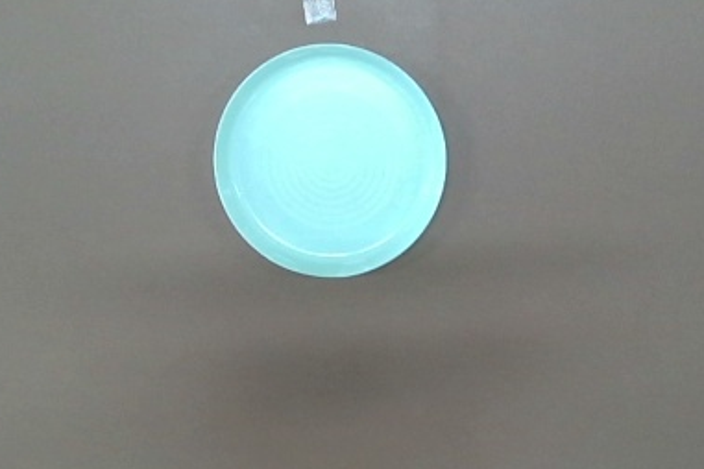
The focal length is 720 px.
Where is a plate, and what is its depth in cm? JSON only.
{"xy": [329, 148], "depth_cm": 58.3}
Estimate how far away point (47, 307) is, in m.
0.616
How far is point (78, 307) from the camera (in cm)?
61.5
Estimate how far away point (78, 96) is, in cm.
57.9
